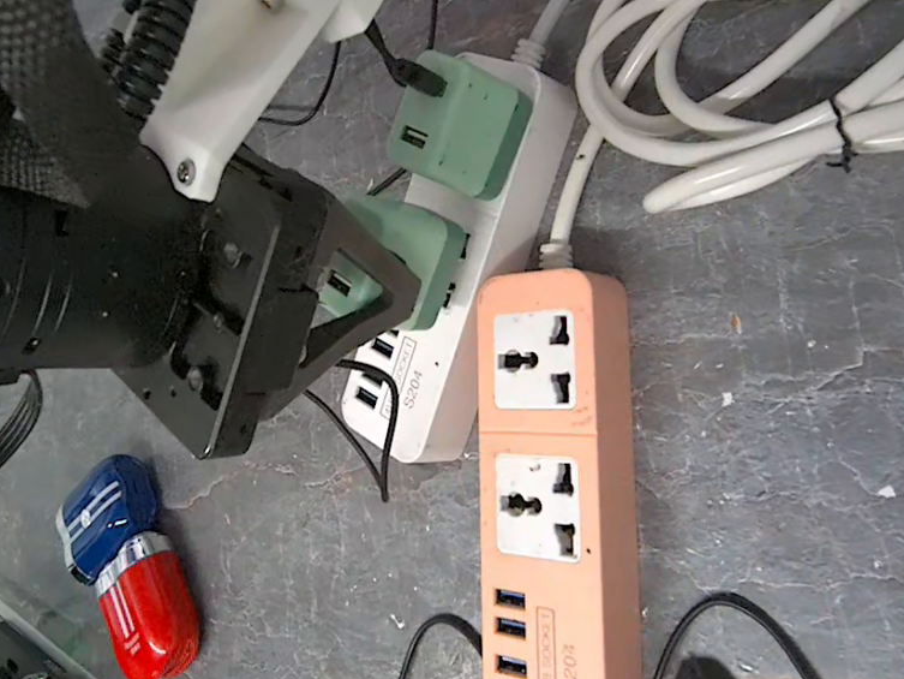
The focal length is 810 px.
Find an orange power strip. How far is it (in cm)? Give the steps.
Position in the image: (551, 320)
Edges: (480, 518), (635, 514)
Span in pixels = √((635 - 480)² + (518 - 514)²) = 155 px
Real span ≈ 5.6 cm
Depth = focal length × real span / span in pixels = 810 × 5.6 / 155 = 29.3 cm
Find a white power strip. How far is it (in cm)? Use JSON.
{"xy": [431, 359], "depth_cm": 33.0}
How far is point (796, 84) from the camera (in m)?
0.279
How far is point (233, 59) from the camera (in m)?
0.211
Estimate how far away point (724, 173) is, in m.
0.244
